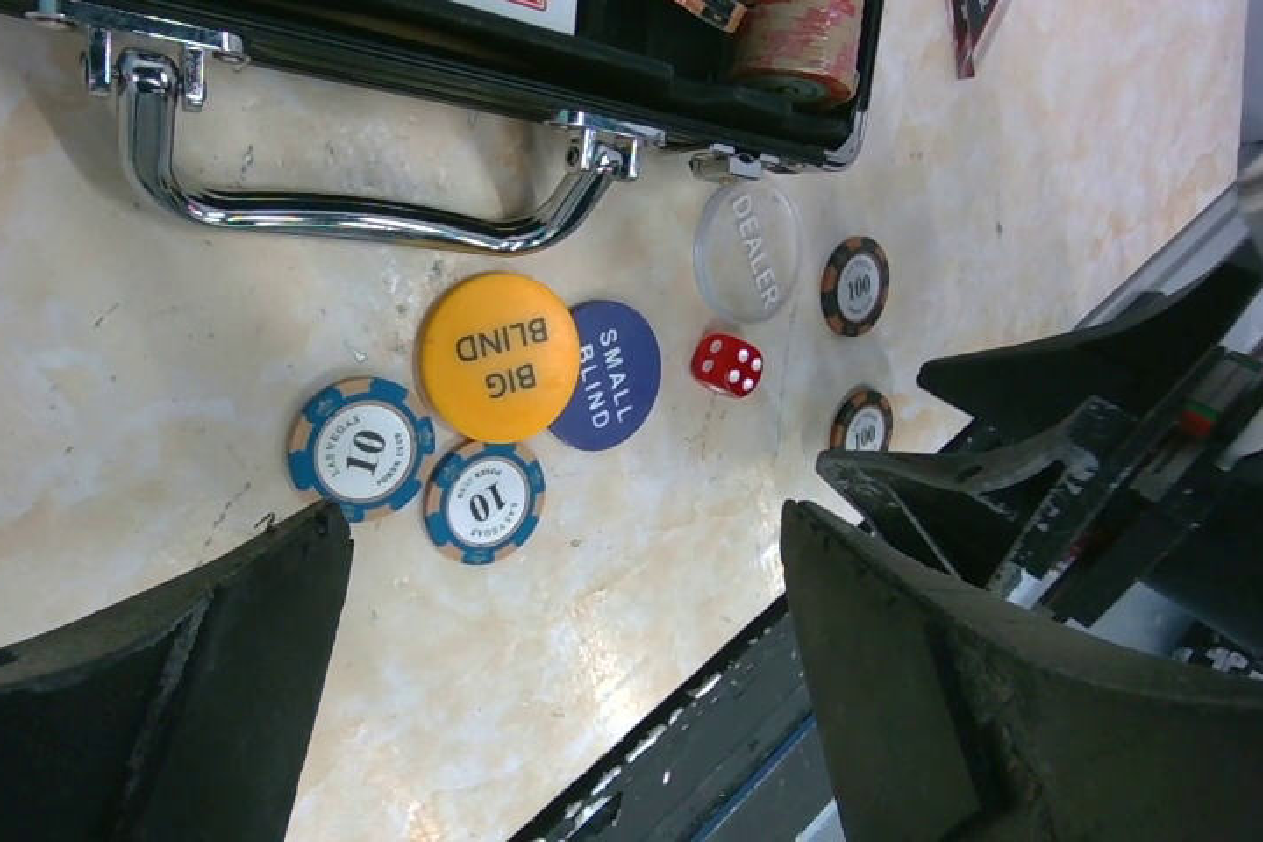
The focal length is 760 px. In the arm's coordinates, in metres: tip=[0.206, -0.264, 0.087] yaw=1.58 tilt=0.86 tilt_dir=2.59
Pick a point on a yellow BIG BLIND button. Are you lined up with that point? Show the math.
Yellow BIG BLIND button: pixel (497, 360)
Where the gripper would land if lowered vertically: (422, 451)
Error right in the image: about 0.022 m
Error up in the image: about 0.025 m
Image right, in the arm's axes = (cos(yaw), sin(yaw)) = (cos(1.58), sin(1.58)) = (-0.009, 1.000)
Image up, in the arm's axes = (-sin(yaw), cos(yaw)) = (-1.000, -0.009)
Move = error right * image right + error up * image up = 0.022 * (-0.009, 1.000) + 0.025 * (-1.000, -0.009) = (-0.025, 0.022) m
Target = tip + move = (0.206, -0.264) + (-0.025, 0.022) = (0.181, -0.242) m
Length of the move = sqrt((-0.025)^2 + 0.022^2) = 0.033 m
Lined up (within 0.02 m)? 0.033 >= 0.02, so no
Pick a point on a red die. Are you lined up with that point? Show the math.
Red die: pixel (728, 358)
Where the gripper would land if lowered vertically: (422, 451)
Error right in the image: about 0.106 m
Error up in the image: about 0.022 m
Image right, in the arm's axes = (cos(yaw), sin(yaw)) = (cos(1.58), sin(1.58)) = (-0.009, 1.000)
Image up, in the arm's axes = (-sin(yaw), cos(yaw)) = (-1.000, -0.009)
Move = error right * image right + error up * image up = 0.106 * (-0.009, 1.000) + 0.022 * (-1.000, -0.009) = (-0.023, 0.106) m
Target = tip + move = (0.206, -0.264) + (-0.023, 0.106) = (0.183, -0.158) m
Length of the move = sqrt((-0.023)^2 + 0.106^2) = 0.108 m
Lined up (within 0.02 m)? 0.108 >= 0.02, so no
